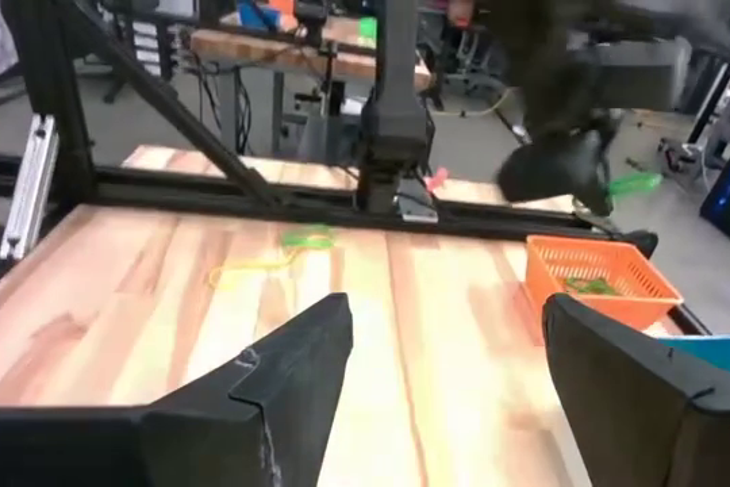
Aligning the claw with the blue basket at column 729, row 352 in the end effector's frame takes 11.7 inches to the right and 7.7 inches down.
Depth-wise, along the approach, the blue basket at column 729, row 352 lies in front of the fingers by 10.3 inches.
